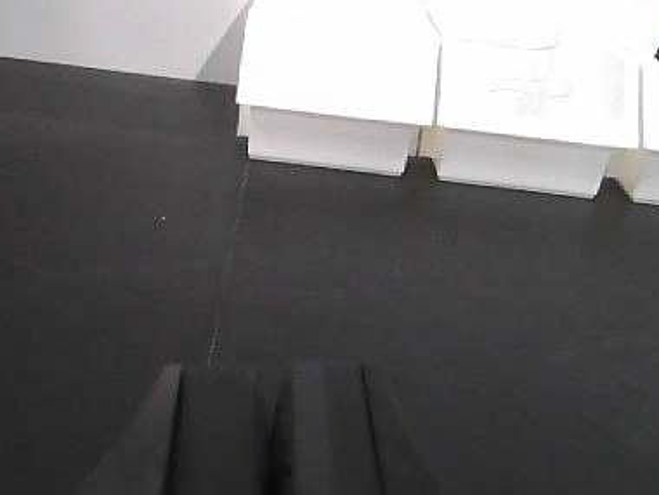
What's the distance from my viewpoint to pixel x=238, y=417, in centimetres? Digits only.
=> 10.1
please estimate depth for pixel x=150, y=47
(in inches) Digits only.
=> 34.0
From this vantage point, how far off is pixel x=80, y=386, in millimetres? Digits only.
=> 404
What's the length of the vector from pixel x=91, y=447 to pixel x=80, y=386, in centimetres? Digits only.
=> 4.3
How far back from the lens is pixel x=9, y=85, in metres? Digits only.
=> 0.783
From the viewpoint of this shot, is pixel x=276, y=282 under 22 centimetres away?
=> no
